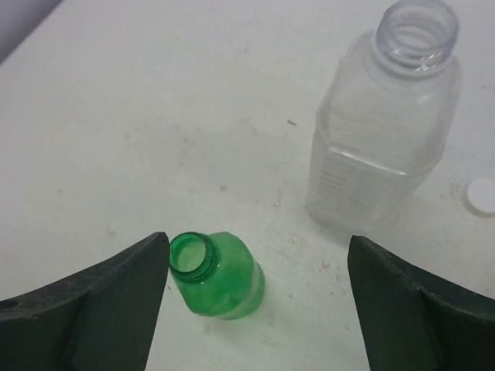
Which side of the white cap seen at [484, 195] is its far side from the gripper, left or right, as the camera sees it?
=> right
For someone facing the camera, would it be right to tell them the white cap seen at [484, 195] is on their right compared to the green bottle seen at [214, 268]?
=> no
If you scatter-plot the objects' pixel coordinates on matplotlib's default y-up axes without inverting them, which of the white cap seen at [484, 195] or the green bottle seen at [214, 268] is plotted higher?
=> the green bottle
